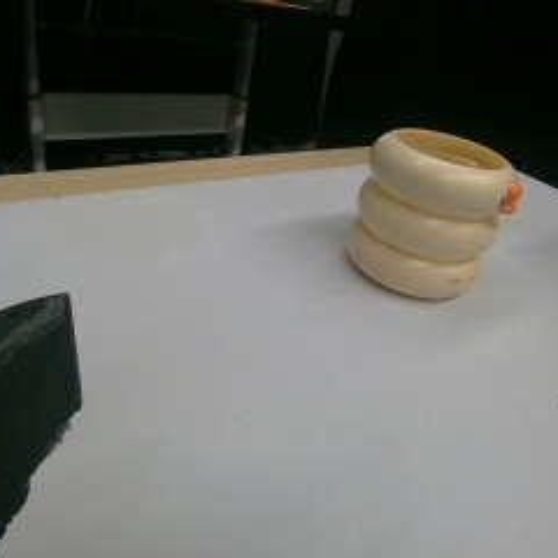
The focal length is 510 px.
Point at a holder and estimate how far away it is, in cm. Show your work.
Position in the image: (431, 215)
Edge pixels: (360, 196), (496, 234)
Span in pixels = √((496 - 360)² + (234 - 196)²) = 141 px
True span ≈ 9.7 cm
Distance from the camera = focal length · true span / span in pixels = 510 · 9.7 / 141 = 35.1 cm
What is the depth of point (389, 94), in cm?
160.5
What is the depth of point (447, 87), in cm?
138.0
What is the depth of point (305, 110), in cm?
248.2
